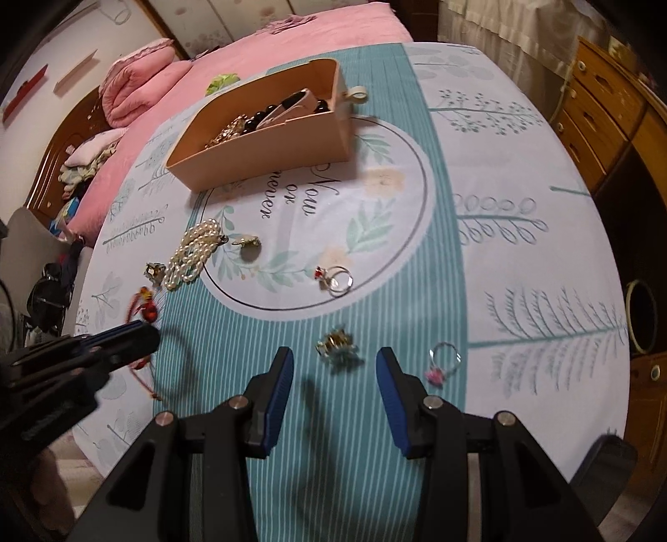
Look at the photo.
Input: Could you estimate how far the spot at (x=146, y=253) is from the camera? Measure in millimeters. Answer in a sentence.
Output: The estimated depth of the spot at (x=146, y=253) from the camera is 222 millimeters.
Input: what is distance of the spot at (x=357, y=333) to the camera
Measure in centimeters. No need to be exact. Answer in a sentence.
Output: Measured from the camera, the spot at (x=357, y=333) is 14 centimeters away.
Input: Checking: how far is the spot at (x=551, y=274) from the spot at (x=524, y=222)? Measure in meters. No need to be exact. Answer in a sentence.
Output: Taking depth into account, the spot at (x=551, y=274) and the spot at (x=524, y=222) are 0.04 meters apart.
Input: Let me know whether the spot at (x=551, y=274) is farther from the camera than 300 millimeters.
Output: No
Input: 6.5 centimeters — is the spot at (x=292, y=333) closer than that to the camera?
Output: No
